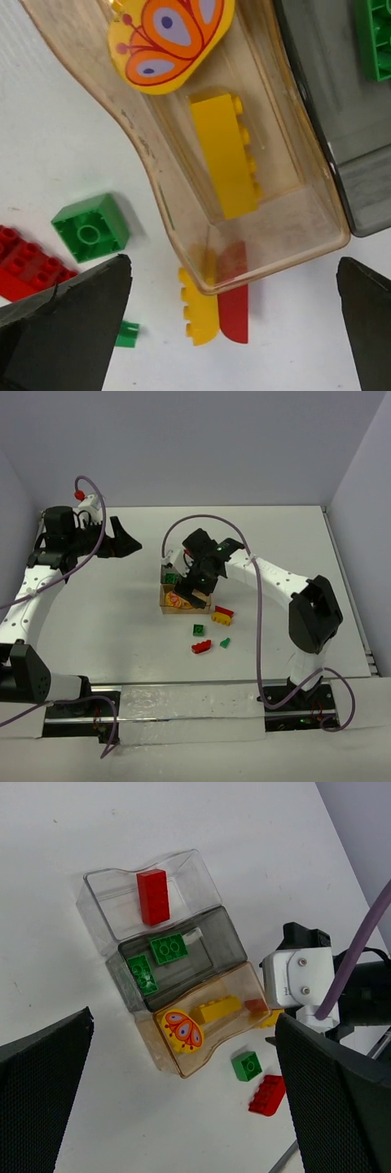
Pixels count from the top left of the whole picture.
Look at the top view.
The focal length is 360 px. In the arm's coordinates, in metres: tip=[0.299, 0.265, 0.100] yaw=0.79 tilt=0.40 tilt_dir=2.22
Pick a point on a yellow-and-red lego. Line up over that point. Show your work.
Yellow-and-red lego: at (215, 317)
Where the gripper would land: (231, 208)
Offset right in the picture ≈ -0.012 m
Offset up in the picture ≈ -0.083 m
Picture right, in the arm's axes = (cos(yaw), sin(yaw)) = (cos(0.79), sin(0.79)) = (0.704, 0.710)
Picture up, in the arm's axes = (-sin(yaw), cos(yaw)) = (-0.710, 0.704)
Move = offset right * picture right + offset up * picture up = -0.012 * (0.704, 0.710) + (-0.083) * (-0.710, 0.704) = (0.050, -0.067) m
Target = tip + move = (0.299, 0.265) + (0.050, -0.067) = (0.349, 0.198) m
Length of the move = sqrt(0.050^2 + (-0.067)^2) = 0.084 m
Lined up to begin with (within 0.02 m)? 0.084 >= 0.02, so no
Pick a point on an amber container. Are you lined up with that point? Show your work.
Amber container: at (275, 262)
Where the gripper would land: (231, 208)
Offset right in the picture ≈ 0.020 m
Offset up in the picture ≈ -0.018 m
Picture right, in the arm's axes = (cos(yaw), sin(yaw)) = (cos(0.79), sin(0.79)) = (0.704, 0.710)
Picture up, in the arm's axes = (-sin(yaw), cos(yaw)) = (-0.710, 0.704)
Move = offset right * picture right + offset up * picture up = 0.020 * (0.704, 0.710) + (-0.018) * (-0.710, 0.704) = (0.027, 0.002) m
Target = tip + move = (0.299, 0.265) + (0.027, 0.002) = (0.326, 0.267) m
Length of the move = sqrt(0.027^2 + 0.002^2) = 0.027 m
Lined up (within 0.02 m)? 0.027 >= 0.02, so no
